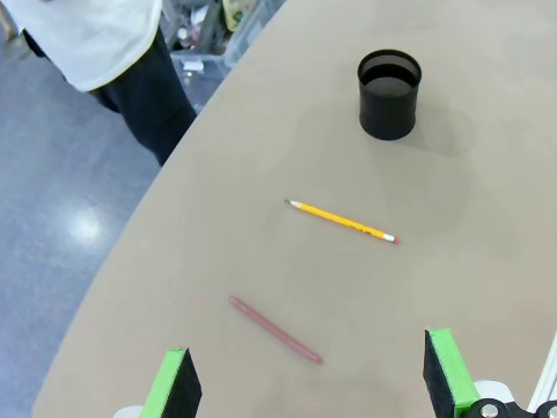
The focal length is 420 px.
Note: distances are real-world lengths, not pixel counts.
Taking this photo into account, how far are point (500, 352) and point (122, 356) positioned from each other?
0.495 meters

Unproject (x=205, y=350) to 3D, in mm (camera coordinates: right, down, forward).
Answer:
(-95, 179, 511)

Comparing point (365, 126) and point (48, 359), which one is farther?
point (48, 359)

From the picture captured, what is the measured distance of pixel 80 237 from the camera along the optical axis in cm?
178.0

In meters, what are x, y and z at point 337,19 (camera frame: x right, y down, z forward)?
(0.102, -0.343, 0.700)

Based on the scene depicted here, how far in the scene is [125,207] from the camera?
1.789 meters

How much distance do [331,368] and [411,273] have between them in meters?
0.153

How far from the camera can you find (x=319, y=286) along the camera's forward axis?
0.516 m

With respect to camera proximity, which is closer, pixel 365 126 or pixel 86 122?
pixel 365 126

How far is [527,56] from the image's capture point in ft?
1.957

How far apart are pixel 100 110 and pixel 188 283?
1857mm

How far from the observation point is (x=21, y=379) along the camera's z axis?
5.116 ft

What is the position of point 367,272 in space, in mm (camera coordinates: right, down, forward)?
(111, 79, 510)

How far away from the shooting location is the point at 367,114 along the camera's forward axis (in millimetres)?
550

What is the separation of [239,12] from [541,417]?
6.746 ft

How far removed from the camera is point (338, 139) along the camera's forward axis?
1.956 feet

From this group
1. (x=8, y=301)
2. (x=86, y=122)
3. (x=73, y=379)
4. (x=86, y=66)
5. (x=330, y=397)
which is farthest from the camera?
(x=86, y=122)

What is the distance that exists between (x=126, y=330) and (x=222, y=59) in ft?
4.775

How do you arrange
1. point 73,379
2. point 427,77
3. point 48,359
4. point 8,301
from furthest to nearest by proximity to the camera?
point 8,301 → point 48,359 → point 427,77 → point 73,379

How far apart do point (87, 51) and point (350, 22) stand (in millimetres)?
565

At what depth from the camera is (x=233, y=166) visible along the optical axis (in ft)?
2.009

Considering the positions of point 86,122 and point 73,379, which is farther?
point 86,122

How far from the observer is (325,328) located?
493mm
